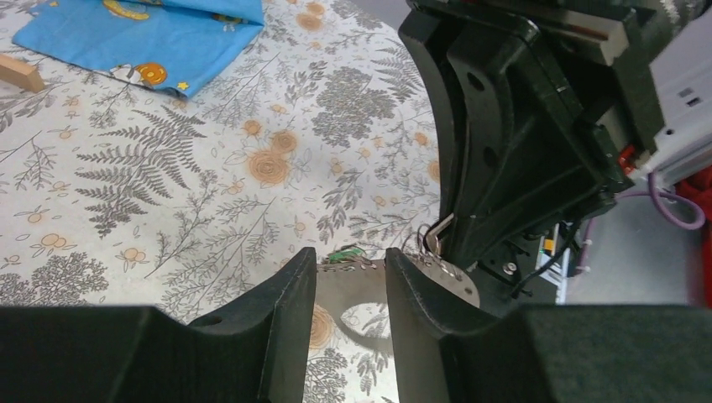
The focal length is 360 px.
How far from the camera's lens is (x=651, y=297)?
475 mm

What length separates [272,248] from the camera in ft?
1.134

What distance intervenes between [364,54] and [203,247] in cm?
37.7

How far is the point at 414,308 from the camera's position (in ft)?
0.271

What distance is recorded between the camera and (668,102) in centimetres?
30.7

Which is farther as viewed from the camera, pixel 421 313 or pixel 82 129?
pixel 82 129

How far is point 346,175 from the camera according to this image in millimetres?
418

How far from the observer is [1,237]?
28.0cm

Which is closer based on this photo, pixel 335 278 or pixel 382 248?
pixel 335 278

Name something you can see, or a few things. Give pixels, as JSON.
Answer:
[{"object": "flat keyring", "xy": [353, 294]}]

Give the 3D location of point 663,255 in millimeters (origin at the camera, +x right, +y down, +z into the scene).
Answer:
(452, 74, 528)

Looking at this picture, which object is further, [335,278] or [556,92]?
[335,278]

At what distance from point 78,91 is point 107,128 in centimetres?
5.5

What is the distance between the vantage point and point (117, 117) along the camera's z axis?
36.3 cm

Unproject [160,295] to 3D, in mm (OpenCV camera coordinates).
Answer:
(-162, 74, 295)

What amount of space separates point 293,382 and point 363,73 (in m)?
0.491

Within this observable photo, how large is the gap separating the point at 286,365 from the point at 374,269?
0.141 m

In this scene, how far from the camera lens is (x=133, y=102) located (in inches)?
14.82
